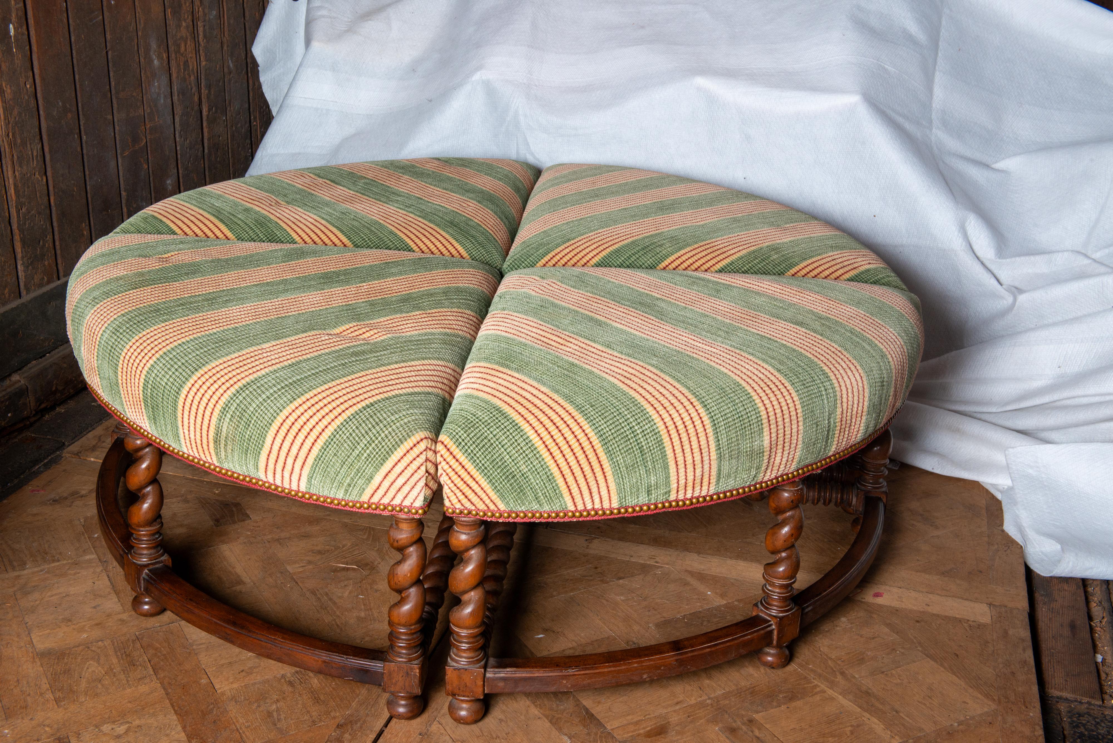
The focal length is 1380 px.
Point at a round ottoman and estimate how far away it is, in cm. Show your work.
Location: (494, 385)
Edge pixels: (87, 371), (902, 398)
Size in pixels = sqrt((902 - 87)**2 + (398 - 371)**2) = 815 px
Physical size ~ 114.4 cm
Depth = focal length * physical size / size in pixels = 1380 * 114.4 / 815 = 193.7 cm
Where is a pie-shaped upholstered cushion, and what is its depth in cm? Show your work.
Location: (668, 388)
Edge pixels: (444, 425), (918, 345)
Size in pixels = sqrt((918 - 444)**2 + (425 - 345)**2) = 481 px
Physical size ~ 64.1 cm
Depth = focal length * physical size / size in pixels = 1380 * 64.1 / 481 = 183.9 cm
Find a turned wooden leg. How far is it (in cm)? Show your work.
Location: (405, 621)
Edge pixels: (403, 719), (408, 516)
Size in pixels = sqrt((408 - 403)**2 + (719 - 516)**2) = 203 px
Physical size ~ 27.3 cm
Depth = focal length * physical size / size in pixels = 1380 * 27.3 / 203 = 185.6 cm
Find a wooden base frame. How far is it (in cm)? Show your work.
Location: (487, 587)
Edge pixels: (136, 593), (854, 587)
Size in pixels = sqrt((854 - 136)**2 + (593 - 587)**2) = 718 px
Physical size ~ 102.6 cm
Depth = focal length * physical size / size in pixels = 1380 * 102.6 / 718 = 197.2 cm
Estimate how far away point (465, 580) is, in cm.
182.3
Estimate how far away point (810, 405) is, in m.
1.85
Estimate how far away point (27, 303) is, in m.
2.62
